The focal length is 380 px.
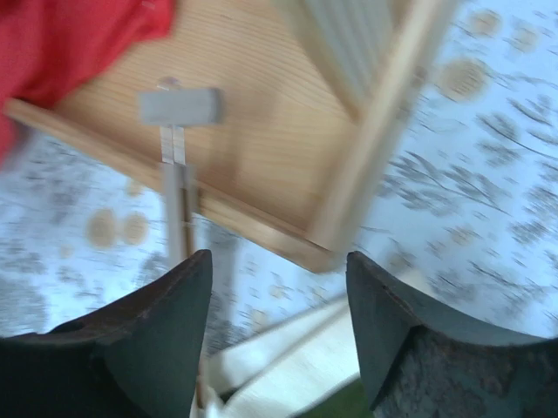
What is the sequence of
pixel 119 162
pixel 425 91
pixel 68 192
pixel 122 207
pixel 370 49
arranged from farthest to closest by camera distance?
pixel 68 192 > pixel 122 207 > pixel 119 162 > pixel 425 91 > pixel 370 49

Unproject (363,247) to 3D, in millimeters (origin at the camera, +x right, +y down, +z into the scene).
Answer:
(57, 26, 255)

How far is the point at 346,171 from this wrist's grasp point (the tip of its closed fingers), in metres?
0.082

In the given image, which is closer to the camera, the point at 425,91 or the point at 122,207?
the point at 425,91

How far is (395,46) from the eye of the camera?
206mm

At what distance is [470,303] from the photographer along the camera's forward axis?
226 millimetres

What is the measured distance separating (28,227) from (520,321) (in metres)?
0.440

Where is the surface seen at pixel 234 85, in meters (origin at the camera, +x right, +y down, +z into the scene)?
(-0.036, -0.099, 0.305)

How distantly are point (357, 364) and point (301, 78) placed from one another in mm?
202

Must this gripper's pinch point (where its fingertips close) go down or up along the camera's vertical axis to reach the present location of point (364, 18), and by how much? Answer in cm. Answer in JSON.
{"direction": "up", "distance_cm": 10.3}

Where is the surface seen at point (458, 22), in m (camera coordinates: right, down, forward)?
(0.118, -0.123, 0.247)

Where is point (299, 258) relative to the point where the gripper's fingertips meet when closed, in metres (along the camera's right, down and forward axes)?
(0.012, 0.009, 0.066)

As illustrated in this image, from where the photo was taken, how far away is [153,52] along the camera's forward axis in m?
0.343

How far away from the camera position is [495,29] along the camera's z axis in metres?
0.238

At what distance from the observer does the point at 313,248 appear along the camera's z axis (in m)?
0.212

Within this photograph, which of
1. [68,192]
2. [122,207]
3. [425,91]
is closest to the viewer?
[425,91]

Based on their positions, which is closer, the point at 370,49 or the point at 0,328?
the point at 370,49

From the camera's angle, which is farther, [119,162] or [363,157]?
[119,162]

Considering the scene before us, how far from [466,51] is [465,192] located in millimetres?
92

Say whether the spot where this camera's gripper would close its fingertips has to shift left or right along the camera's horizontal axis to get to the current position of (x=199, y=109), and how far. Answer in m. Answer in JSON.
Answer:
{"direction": "left", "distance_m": 0.044}

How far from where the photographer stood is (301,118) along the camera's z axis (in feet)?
0.912

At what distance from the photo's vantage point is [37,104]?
369mm

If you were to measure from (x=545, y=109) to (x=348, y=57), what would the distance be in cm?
13.9

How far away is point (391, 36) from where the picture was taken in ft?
0.664

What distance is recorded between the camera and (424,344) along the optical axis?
6.7 cm

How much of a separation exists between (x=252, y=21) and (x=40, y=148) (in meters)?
0.263

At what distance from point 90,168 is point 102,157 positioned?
0.090 m
